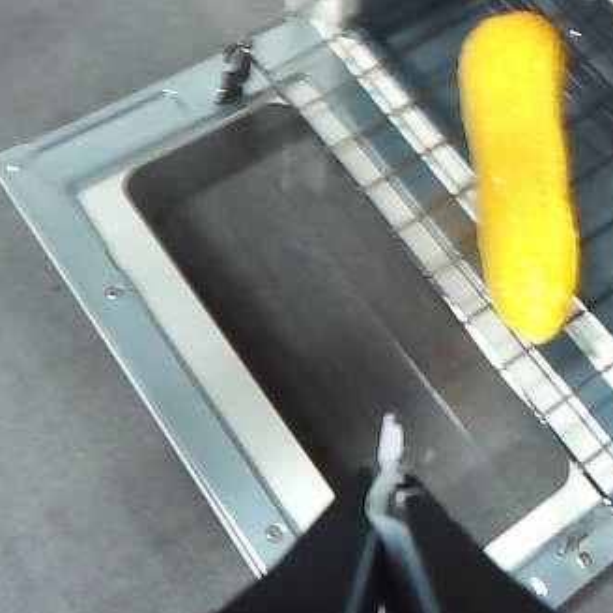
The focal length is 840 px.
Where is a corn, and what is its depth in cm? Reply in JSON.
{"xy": [520, 167], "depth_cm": 30.6}
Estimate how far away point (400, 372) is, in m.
0.389
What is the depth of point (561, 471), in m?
0.380
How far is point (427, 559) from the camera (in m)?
0.096
